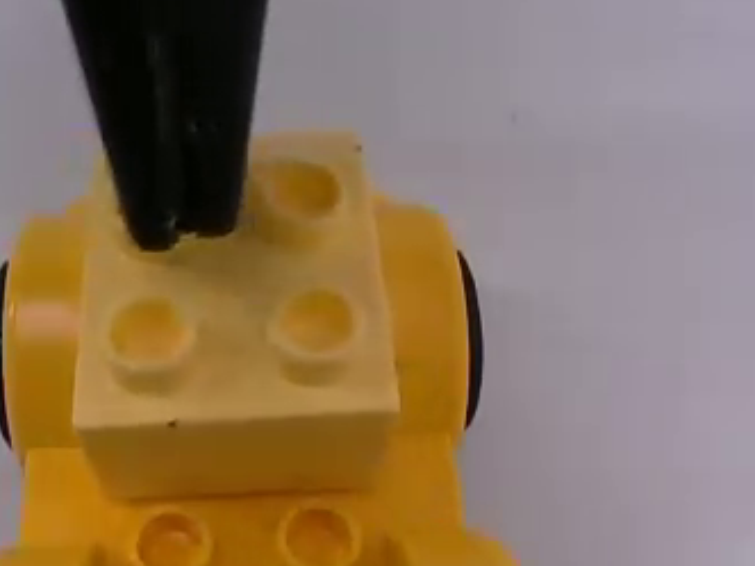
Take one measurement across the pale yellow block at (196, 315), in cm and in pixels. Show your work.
Actual size ≈ 3.0 cm
Edges: (79, 320), (390, 309)
Apparent size = sqrt((390 - 79)^2 + (320 - 309)^2) = 311 px
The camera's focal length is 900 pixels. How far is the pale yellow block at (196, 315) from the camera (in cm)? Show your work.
Distance from the camera = focal length * actual size / apparent size = 900 * 3.0 / 311 = 8.7 cm
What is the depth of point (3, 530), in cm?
11.9
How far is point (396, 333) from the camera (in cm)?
10.2
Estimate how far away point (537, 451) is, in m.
0.126
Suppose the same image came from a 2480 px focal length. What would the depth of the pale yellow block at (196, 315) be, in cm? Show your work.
Distance from the camera = focal length * actual size / apparent size = 2480 * 3.0 / 311 = 23.9 cm
